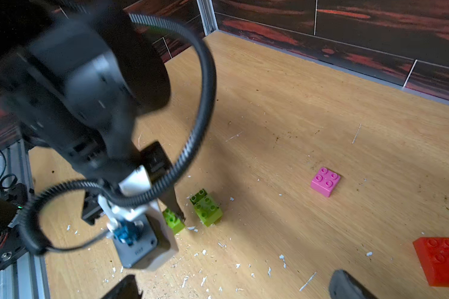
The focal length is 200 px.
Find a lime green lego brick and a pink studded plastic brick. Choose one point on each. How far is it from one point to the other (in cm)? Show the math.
Lime green lego brick: at (208, 210), depth ~ 31.4 cm
Pink studded plastic brick: at (324, 182), depth ~ 31.1 cm
Difference in the image plane ~ 18.4 cm
Depth difference = 31.4 - 31.1 = 0.3 cm
Distance = sqrt(difference in the image plane**2 + depth difference**2) = sqrt(18.4**2 + 0.3**2) = 18.4 cm
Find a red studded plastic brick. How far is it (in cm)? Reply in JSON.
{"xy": [441, 261], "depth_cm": 22.5}
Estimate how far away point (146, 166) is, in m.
0.220
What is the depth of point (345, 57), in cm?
48.1
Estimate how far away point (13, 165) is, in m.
0.553
